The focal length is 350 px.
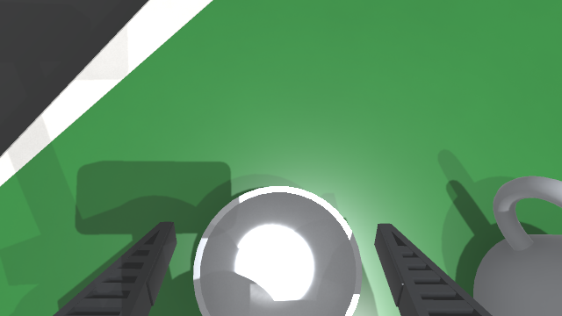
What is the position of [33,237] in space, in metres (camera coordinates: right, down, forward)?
(-0.126, 0.040, 0.179)

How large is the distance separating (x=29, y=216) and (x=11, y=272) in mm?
28

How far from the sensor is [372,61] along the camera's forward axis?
0.723 ft

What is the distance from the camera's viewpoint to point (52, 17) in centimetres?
61.6

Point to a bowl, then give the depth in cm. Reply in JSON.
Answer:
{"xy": [277, 258], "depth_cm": 18.6}

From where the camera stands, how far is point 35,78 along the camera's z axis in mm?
667

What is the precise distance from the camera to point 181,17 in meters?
0.21

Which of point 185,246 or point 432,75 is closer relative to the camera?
point 185,246

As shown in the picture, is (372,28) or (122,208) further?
(372,28)

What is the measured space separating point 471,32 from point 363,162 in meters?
0.12

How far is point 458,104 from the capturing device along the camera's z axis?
0.725ft

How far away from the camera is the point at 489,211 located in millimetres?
209

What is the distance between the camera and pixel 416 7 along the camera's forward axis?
0.23 meters

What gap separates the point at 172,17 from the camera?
21.5 centimetres

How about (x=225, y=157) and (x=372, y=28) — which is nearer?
(x=225, y=157)

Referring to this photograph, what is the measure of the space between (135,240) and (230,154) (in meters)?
0.07

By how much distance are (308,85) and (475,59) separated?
112 mm

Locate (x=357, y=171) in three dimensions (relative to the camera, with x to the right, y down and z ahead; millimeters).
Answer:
(45, 8, 205)
